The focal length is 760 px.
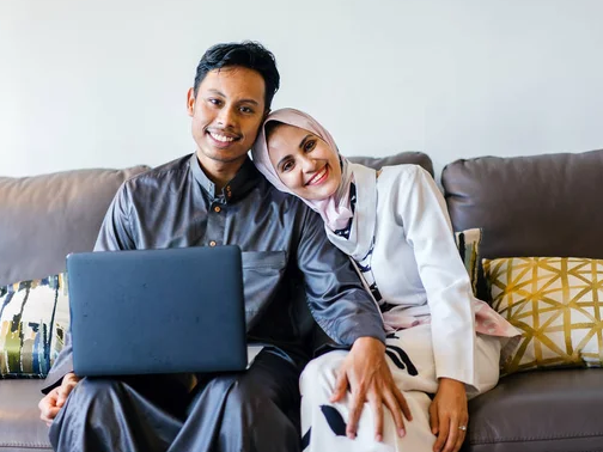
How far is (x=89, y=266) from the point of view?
4.29ft

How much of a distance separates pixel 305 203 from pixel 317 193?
73mm

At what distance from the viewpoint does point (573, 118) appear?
88.6 inches

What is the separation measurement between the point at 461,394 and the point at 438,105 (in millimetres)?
1072

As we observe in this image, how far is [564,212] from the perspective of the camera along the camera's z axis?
1.95 metres

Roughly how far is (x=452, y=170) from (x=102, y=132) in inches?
42.8

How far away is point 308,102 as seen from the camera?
2.30m

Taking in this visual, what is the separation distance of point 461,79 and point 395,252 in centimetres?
83

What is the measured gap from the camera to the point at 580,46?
2232mm

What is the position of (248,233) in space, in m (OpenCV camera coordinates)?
(-0.12, 0.02, 1.70)

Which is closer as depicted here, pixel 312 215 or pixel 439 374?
pixel 439 374

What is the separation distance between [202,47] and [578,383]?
1445 mm

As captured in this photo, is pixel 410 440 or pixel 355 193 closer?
pixel 410 440

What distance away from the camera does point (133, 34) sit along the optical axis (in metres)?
2.33

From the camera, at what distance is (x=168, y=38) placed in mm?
2326

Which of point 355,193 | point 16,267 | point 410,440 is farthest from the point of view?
point 16,267

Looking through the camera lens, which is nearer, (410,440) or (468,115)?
(410,440)

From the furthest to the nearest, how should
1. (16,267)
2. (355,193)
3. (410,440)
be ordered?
(16,267) > (355,193) > (410,440)

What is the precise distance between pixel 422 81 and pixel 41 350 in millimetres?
1305

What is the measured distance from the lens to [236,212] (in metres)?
1.73

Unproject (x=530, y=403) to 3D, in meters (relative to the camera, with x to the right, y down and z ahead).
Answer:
(0.43, 0.33, 1.44)

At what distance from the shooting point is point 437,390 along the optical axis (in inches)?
58.2

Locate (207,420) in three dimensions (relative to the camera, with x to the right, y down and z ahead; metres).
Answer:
(-0.17, 0.35, 1.36)
